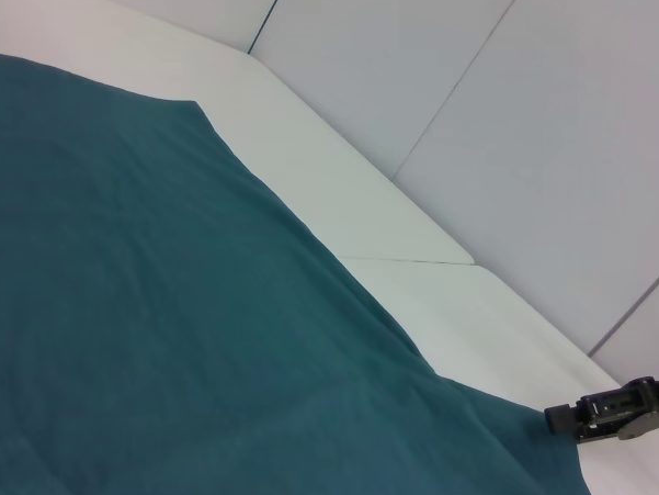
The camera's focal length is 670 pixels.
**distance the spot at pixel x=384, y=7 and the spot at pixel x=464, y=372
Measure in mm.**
Somewhere around 644 millimetres.

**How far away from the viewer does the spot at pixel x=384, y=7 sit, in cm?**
103.1 centimetres from the camera.

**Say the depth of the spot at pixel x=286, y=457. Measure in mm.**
Roughly 377 millimetres.

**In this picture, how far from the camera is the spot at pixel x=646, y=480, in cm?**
63.1 centimetres, roughly.

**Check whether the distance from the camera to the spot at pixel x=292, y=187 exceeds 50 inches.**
no

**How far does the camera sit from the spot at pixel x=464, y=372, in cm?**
Maybe 60.4 centimetres.

